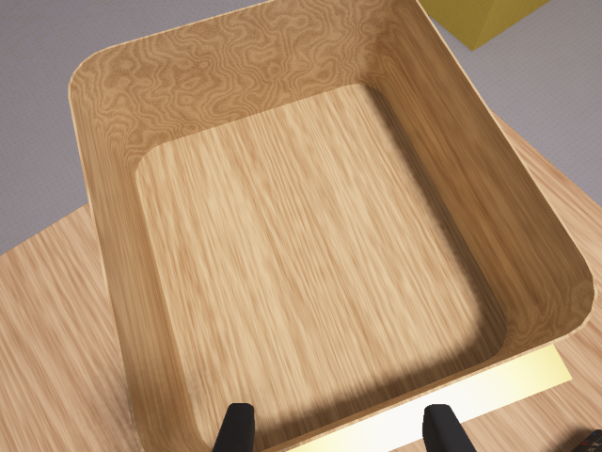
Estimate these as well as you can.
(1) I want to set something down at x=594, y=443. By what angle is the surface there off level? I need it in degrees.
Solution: about 90°
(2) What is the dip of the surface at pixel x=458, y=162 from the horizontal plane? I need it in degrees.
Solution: about 90°
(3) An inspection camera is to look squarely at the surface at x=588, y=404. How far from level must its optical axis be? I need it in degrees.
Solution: about 90°
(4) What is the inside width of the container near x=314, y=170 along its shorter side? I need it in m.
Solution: about 0.309 m
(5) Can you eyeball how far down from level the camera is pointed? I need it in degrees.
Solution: about 67°
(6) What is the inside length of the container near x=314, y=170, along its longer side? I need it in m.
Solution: about 0.347 m
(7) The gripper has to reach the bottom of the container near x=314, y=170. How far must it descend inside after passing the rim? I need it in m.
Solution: about 0.148 m
